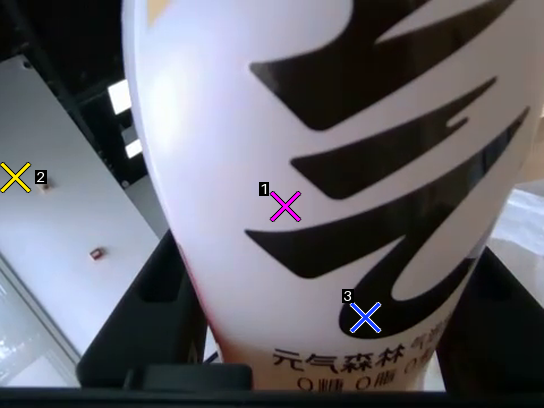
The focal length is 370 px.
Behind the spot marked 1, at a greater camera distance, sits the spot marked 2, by 268.8 cm.
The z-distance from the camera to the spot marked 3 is 6.6 cm.
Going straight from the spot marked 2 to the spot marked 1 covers 326.7 cm.
